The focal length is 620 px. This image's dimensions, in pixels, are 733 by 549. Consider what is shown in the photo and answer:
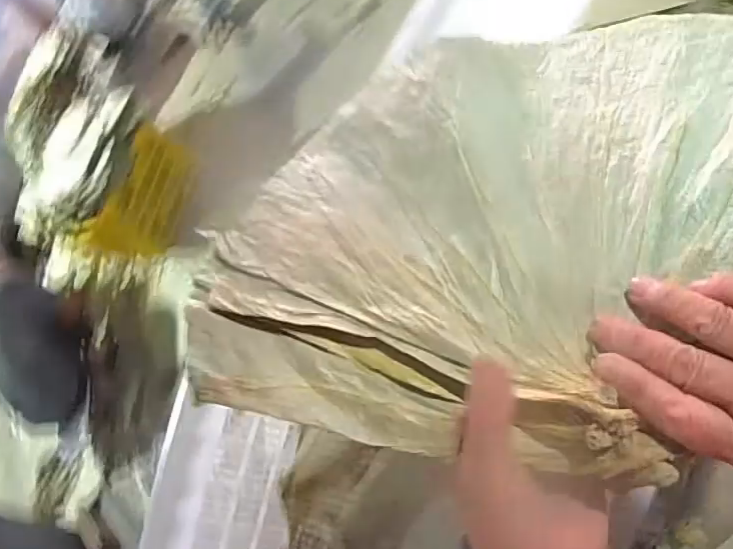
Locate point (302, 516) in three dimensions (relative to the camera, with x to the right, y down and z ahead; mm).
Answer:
(-114, 363, 884)

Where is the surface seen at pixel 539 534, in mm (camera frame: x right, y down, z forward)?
(70, 116, 246)

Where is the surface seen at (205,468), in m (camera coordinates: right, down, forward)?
(-0.249, 0.279, 0.855)

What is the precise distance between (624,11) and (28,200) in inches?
111.13

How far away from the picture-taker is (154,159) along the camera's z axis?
8.940 ft

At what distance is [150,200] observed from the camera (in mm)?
2830

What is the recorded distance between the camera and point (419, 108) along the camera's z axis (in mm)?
375

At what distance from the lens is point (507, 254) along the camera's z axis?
30.6 centimetres

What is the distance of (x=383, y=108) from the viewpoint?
1.289 ft

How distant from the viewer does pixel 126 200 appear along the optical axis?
8.789ft

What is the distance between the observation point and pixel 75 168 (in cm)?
281.0

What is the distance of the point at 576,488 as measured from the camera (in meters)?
0.274

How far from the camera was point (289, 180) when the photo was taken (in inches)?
15.56
